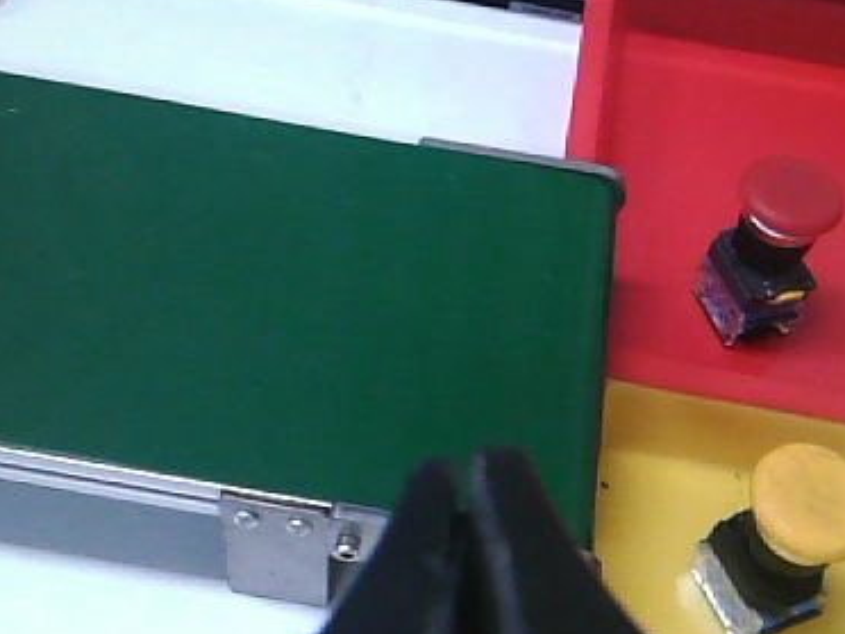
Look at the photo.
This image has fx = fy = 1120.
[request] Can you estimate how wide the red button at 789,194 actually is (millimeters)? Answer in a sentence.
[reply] A gripper closing on the red button at 789,194 needs an opening of about 36 mm.
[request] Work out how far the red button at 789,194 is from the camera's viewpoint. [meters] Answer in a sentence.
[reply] The range from the camera to the red button at 789,194 is 0.41 m.
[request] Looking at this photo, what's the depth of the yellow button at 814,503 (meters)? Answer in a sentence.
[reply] Relative to the camera, the yellow button at 814,503 sits at a depth of 0.33 m.
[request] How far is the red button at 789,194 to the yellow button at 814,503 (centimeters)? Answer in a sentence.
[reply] The straight-line distance between the red button at 789,194 and the yellow button at 814,503 is 12 cm.
